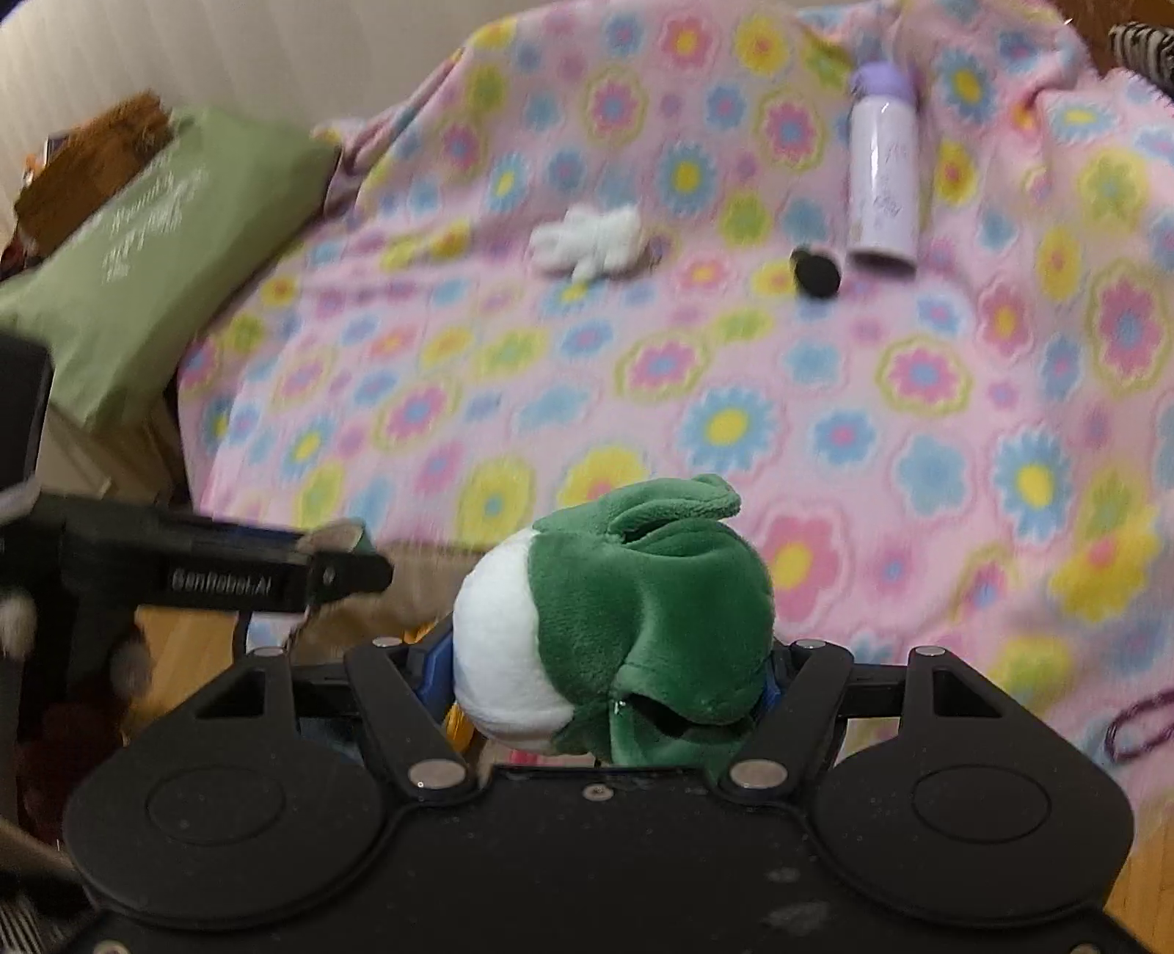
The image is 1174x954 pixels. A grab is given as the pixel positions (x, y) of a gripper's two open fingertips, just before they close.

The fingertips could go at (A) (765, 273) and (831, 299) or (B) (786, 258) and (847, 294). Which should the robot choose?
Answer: B

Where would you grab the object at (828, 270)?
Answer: [[776, 260], [853, 294]]

